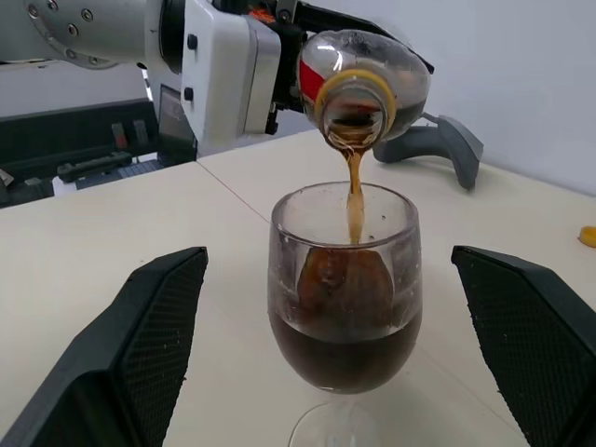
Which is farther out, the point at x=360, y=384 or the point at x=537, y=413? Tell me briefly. The point at x=360, y=384 is more distant.
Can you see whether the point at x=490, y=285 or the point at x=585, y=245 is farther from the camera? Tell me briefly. The point at x=585, y=245 is more distant.
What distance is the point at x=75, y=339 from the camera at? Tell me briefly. Looks like 6.1 cm.
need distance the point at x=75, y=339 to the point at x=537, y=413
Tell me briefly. Roughly 8.4 cm.
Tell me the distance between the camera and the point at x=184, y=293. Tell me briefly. I'd estimate 8.3 cm.
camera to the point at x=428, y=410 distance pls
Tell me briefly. I'd say 26.4 cm.
